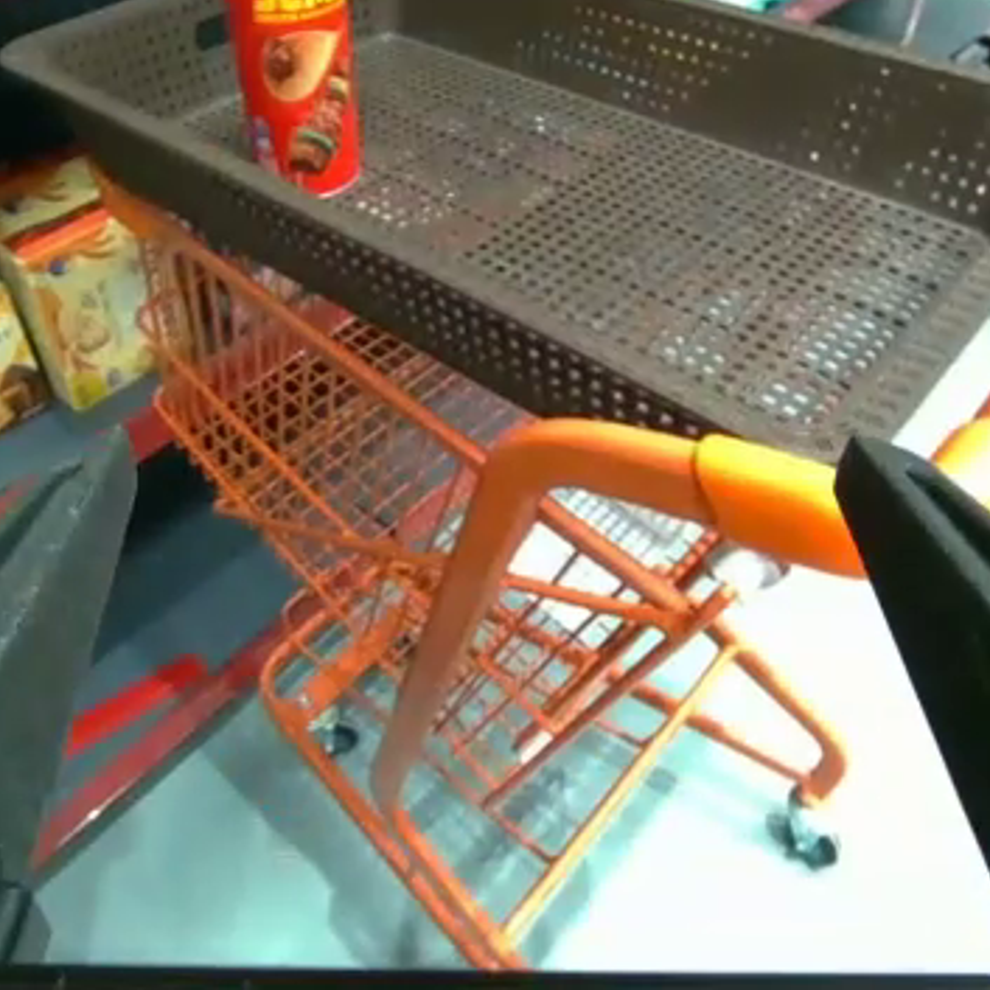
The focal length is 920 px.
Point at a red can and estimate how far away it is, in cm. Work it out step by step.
Pixel: (304, 88)
Edge pixels: (246, 92), (352, 79)
Span in the image = √((352 − 246)² + (92 − 79)²) = 107 px
Actual span ≈ 6.0 cm
Distance = focal length × actual span / span in the image = 920 × 6.0 / 107 = 51.6 cm
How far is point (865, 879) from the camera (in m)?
1.075
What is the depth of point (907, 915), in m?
1.051
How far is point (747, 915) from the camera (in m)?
1.046
